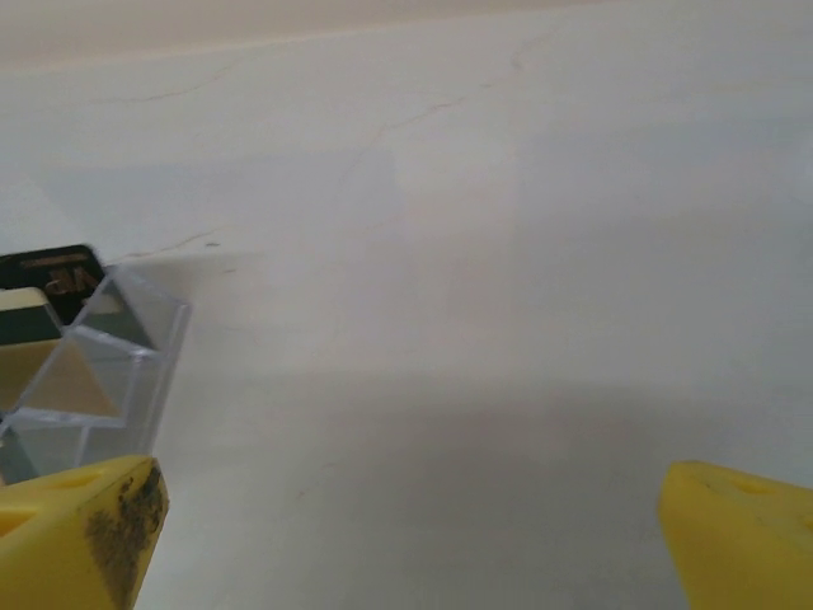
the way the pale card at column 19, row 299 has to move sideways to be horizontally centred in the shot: right.
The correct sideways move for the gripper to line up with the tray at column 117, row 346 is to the left.
